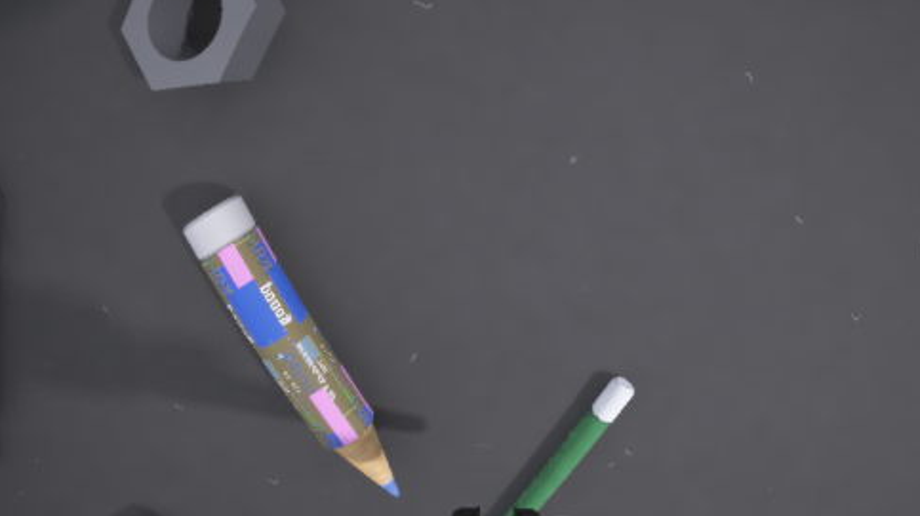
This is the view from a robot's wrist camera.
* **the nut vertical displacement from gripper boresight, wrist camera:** 13 centimeters up
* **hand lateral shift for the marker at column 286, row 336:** 5 centimeters to the left
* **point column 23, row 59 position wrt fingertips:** 14 centimeters to the left / 12 centimeters up / 3 centimeters forward
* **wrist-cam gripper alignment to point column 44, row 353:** 17 centimeters to the left / 2 centimeters up
